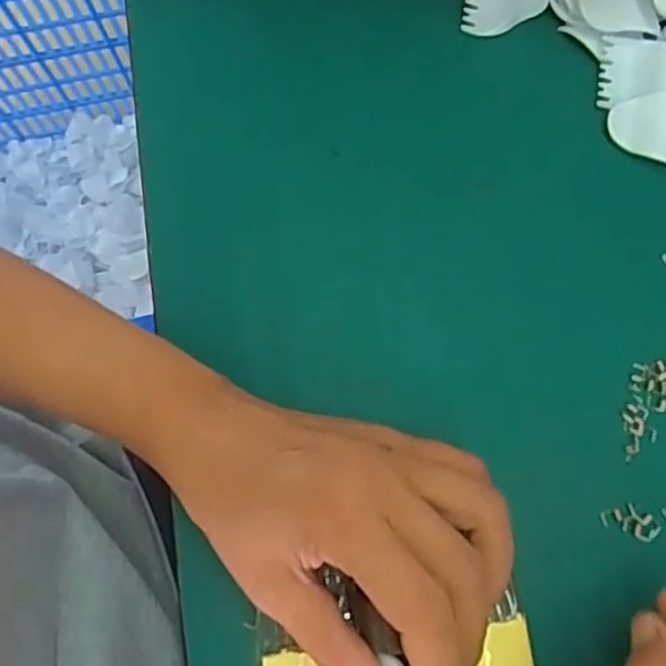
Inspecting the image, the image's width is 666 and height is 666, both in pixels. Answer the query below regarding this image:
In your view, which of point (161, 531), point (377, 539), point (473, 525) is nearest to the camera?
point (377, 539)

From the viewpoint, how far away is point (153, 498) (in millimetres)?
476

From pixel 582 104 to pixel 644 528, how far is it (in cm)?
21.8

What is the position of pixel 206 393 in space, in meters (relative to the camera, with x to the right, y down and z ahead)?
(-0.053, 0.024, 0.310)

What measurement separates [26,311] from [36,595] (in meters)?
0.140

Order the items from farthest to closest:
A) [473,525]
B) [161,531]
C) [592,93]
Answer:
1. [161,531]
2. [592,93]
3. [473,525]

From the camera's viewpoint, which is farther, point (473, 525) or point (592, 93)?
point (592, 93)

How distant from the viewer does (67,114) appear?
1043 millimetres

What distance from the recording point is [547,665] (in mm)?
321

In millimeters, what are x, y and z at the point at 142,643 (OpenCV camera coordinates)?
(-101, 162, 413)

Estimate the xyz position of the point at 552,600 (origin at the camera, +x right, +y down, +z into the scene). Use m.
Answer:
(0.096, 0.114, 0.328)

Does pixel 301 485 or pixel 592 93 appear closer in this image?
pixel 301 485

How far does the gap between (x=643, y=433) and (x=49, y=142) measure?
986 mm

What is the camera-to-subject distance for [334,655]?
284mm

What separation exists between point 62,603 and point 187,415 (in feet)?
0.507

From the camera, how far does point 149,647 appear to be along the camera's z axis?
41.6 cm

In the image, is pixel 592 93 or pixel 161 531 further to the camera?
pixel 161 531

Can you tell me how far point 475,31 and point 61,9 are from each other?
2.122 feet

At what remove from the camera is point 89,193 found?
105.3cm

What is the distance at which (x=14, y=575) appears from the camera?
341 millimetres

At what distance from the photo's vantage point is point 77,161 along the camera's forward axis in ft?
3.488

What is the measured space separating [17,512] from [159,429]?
89 millimetres

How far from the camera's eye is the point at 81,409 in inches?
12.28
